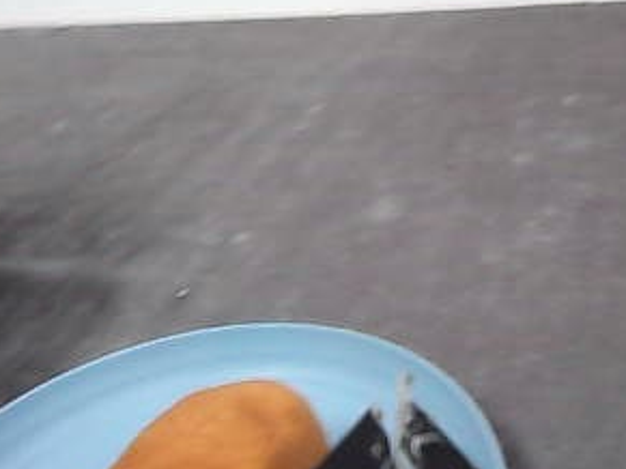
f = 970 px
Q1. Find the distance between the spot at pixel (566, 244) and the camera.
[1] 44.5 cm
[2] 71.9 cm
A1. [1]

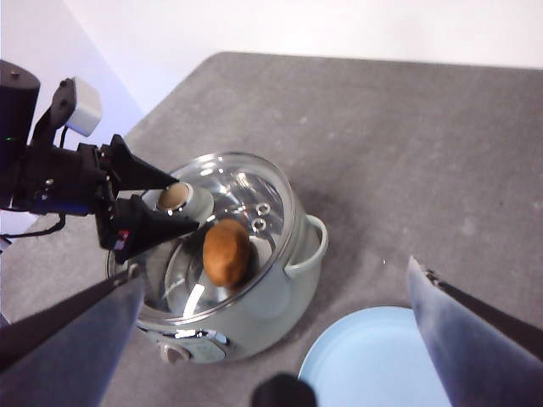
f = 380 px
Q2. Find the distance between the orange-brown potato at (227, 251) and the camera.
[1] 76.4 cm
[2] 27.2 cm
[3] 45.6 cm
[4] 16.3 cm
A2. [3]

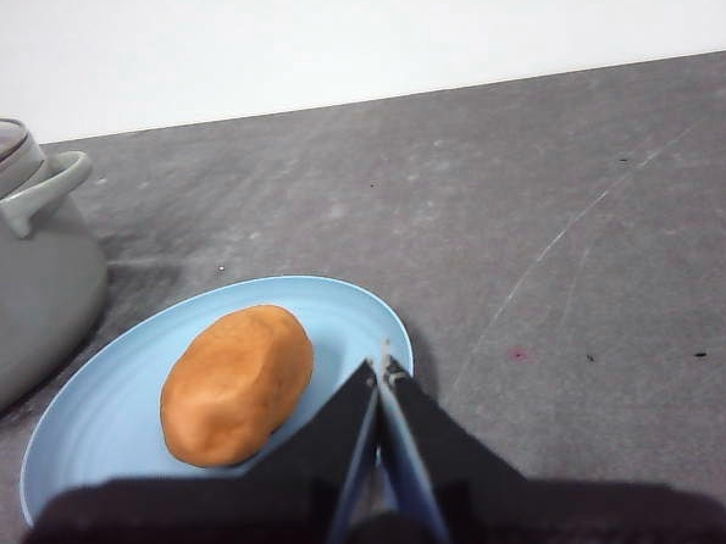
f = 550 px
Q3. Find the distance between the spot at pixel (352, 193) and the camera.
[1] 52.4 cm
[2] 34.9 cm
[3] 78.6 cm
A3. [1]

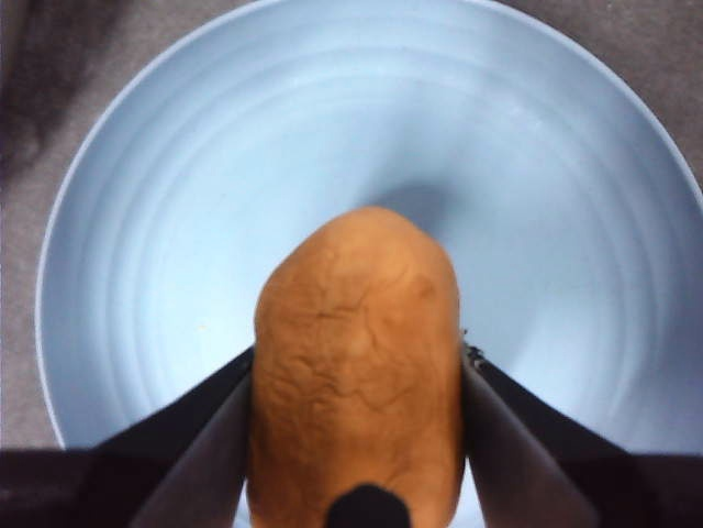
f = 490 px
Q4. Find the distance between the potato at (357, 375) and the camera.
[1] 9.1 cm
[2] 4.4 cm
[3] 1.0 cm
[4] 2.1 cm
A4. [1]

